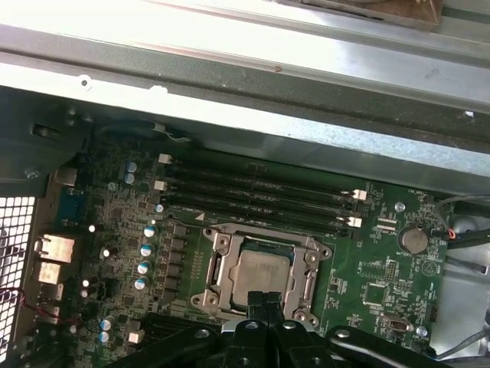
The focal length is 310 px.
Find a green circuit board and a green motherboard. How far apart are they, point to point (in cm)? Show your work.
Green circuit board: at (371, 283), depth ≈ 24.1 cm
Green motherboard: at (161, 197), depth ≈ 22.3 cm
Gap in the image plane ≈ 17.7 cm
Depth gap = 24.1 - 22.3 = 1.8 cm
Total distance = √(gap in the image plane² + depth gap²) = √(17.7² + 1.8²) = 17.8 cm
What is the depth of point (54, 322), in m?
0.22
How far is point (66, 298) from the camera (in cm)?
23.1
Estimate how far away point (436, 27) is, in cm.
26.4
